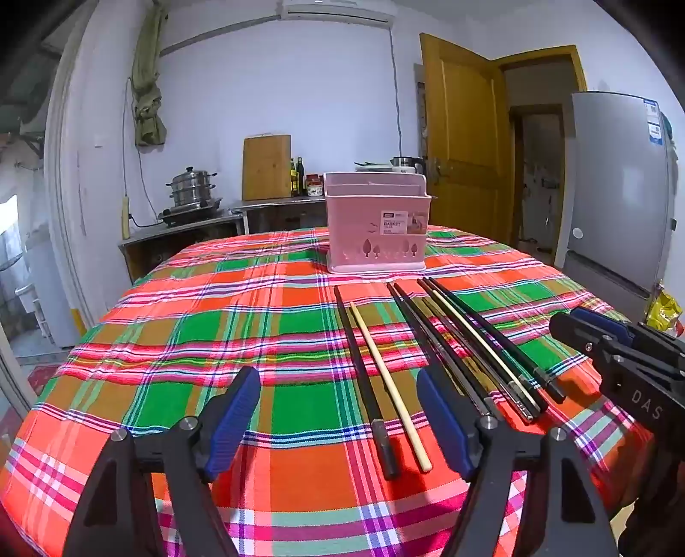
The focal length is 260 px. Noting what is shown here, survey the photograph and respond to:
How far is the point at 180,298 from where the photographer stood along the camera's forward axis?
306 millimetres

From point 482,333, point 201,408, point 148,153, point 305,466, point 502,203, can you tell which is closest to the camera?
point 305,466

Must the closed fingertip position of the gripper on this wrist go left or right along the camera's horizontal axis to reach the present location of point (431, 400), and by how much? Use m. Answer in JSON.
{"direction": "right", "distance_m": 0.035}

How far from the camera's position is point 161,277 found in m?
0.381

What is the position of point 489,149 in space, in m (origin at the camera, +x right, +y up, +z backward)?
(1.118, 1.117, -1.491)

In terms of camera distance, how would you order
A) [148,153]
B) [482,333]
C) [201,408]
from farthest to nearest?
[148,153] → [482,333] → [201,408]

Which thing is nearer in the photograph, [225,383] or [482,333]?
[225,383]

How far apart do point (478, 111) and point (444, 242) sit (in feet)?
5.546

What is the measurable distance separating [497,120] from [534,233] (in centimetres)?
230.5

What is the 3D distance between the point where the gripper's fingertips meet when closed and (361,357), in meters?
0.077

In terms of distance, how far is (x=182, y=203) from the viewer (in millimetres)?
1208

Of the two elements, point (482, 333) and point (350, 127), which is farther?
point (350, 127)

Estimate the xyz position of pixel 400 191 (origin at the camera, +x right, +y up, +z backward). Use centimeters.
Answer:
(9.2, 16.2, -36.5)

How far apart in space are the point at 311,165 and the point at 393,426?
5.856ft

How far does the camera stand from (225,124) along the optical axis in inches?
52.86

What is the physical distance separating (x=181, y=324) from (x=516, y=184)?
373.1 centimetres

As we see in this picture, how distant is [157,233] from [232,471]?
1383 millimetres

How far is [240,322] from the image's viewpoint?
255 mm

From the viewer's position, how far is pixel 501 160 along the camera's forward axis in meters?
1.555

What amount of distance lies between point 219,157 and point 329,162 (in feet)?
2.481

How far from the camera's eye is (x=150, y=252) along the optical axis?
4.103 feet

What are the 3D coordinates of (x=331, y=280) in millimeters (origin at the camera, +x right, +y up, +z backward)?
(-11, 24, -338)

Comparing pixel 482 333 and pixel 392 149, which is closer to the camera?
pixel 482 333

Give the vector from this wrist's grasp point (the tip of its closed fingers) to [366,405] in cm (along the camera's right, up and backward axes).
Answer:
(1.8, -3.4, -3.0)

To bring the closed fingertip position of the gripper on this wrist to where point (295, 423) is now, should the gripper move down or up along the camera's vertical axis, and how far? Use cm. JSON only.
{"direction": "down", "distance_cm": 4.2}

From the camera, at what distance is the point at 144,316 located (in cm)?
26.4

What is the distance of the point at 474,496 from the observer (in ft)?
0.142
